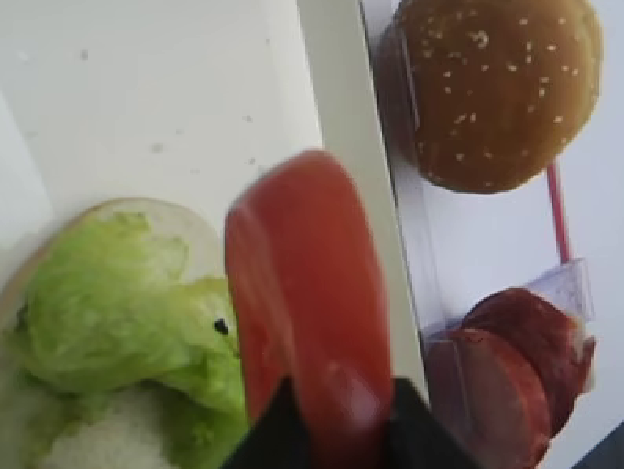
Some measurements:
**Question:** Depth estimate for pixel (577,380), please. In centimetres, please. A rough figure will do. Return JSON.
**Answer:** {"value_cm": 32}

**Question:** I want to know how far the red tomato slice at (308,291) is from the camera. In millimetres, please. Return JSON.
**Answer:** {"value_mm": 106}

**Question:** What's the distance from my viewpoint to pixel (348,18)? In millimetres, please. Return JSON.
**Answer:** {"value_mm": 295}

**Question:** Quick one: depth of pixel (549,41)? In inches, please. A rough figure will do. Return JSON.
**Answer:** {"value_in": 11}

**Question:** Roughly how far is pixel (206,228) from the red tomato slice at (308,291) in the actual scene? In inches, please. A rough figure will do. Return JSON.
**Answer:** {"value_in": 6}

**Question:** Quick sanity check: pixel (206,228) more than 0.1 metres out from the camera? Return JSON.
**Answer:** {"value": true}

